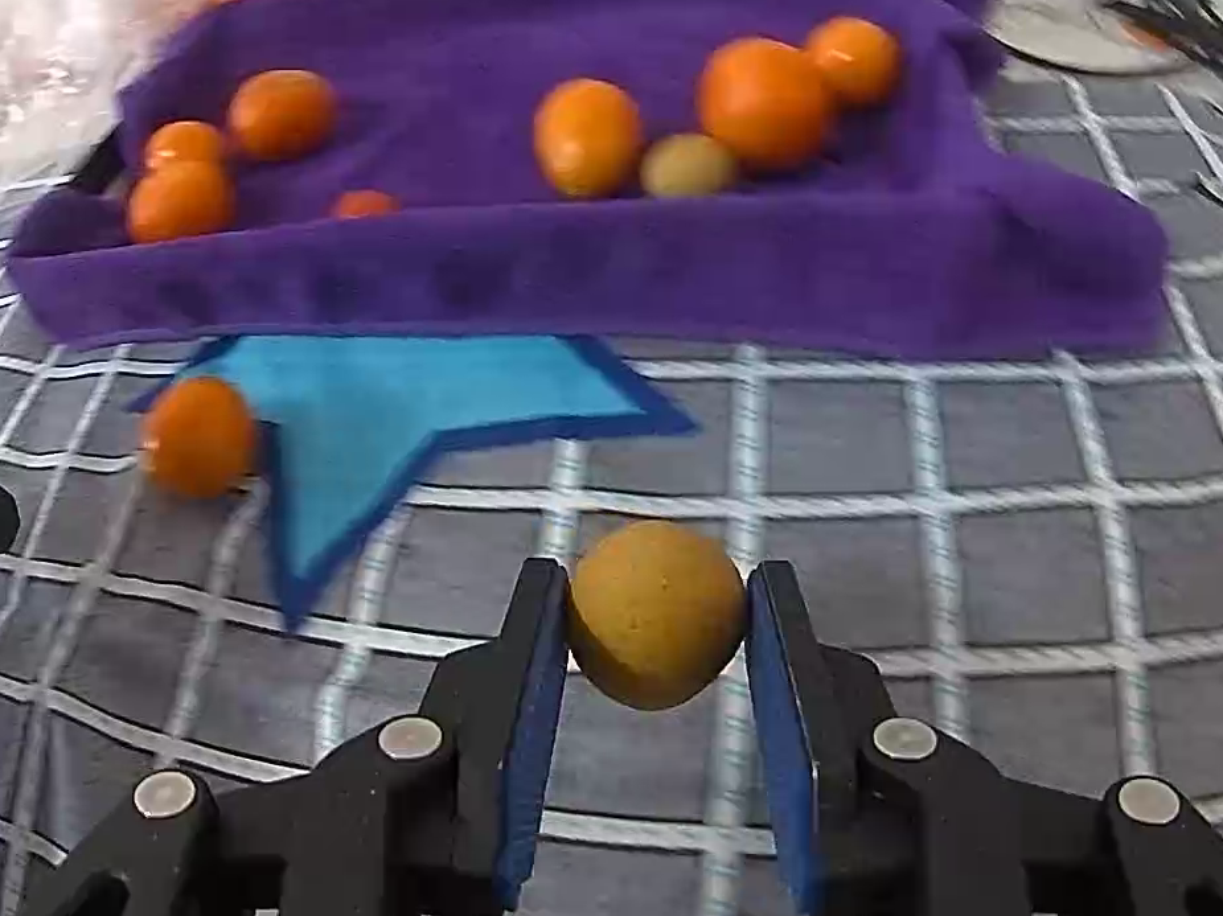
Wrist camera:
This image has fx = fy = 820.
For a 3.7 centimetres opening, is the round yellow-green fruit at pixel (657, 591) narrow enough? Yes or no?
yes

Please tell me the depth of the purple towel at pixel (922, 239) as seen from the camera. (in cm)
I'd estimate 18.8 centimetres.

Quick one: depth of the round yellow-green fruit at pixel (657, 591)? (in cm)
Somewhere near 10.8 centimetres.

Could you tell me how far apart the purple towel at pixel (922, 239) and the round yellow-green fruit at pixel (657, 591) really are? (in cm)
Straight line: 12.0 centimetres.

